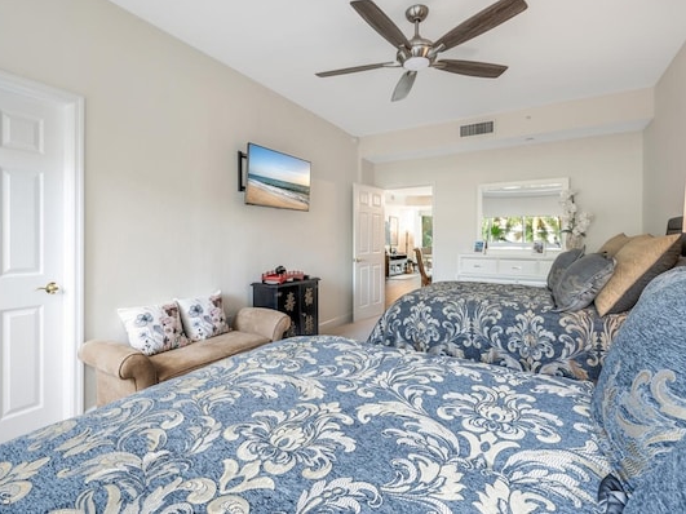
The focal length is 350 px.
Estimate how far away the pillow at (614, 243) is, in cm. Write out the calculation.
Edge pixels: (602, 253), (624, 233)
Physical span ≈ 25.5 cm
Apparent span = sqrt((624 - 602)^2 + (253 - 233)^2) = 30 px
Depth = focal length * physical span / apparent span = 350 * 25.5 / 30 = 297.5 cm
